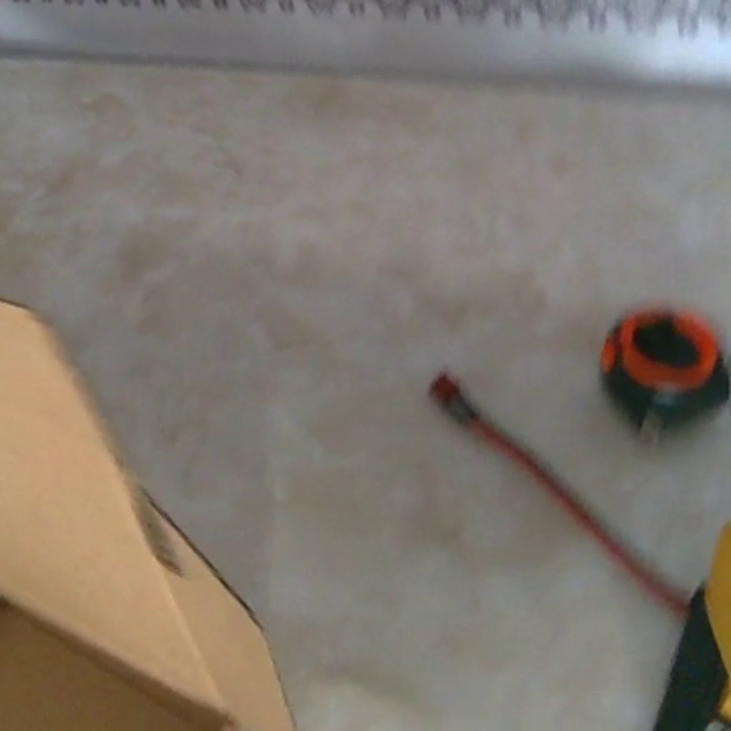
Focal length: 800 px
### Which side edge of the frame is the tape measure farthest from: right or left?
left

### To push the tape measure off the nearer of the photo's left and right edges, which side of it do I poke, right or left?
left

